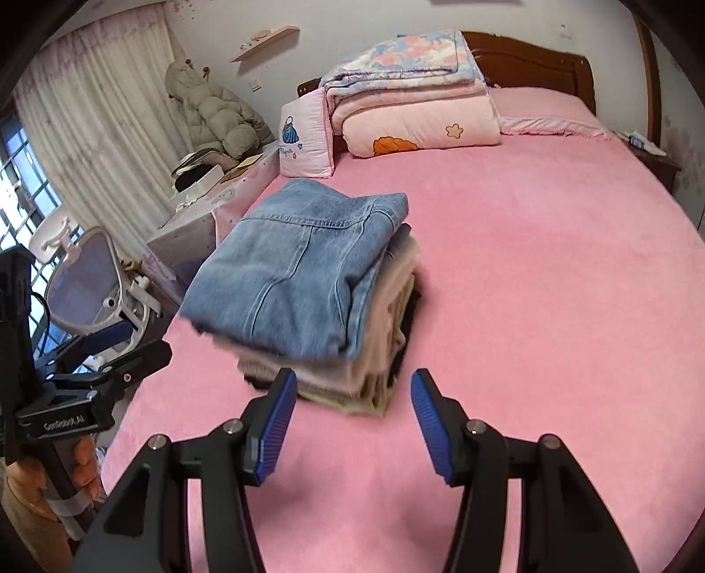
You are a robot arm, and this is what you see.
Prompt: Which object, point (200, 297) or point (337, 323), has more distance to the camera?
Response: Point (200, 297).

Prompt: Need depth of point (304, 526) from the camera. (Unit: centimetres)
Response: 29.0 centimetres.

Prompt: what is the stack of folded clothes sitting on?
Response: it's sitting on the pink bed.

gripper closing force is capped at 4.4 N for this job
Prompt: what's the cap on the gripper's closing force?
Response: the closing force is capped at 4.4 N.

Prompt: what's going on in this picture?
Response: a black gripper is held over a pink bed with a stack of folded clothes on it, in a bedroom with folded quilts by the headboard and a desk and chair off to the left.

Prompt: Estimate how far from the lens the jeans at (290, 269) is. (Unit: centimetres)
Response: 29.3 centimetres.

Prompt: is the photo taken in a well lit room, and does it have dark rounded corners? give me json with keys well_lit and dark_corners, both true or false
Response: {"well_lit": true, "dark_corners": true}

